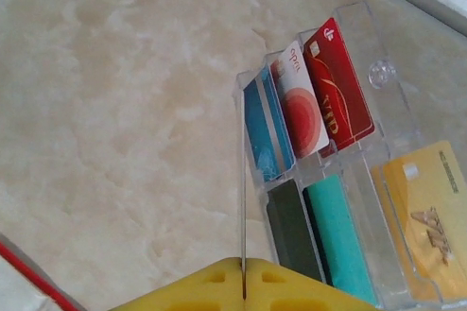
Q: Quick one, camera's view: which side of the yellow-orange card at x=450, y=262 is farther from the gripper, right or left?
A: right
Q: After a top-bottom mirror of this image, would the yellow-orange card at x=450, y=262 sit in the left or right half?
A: right
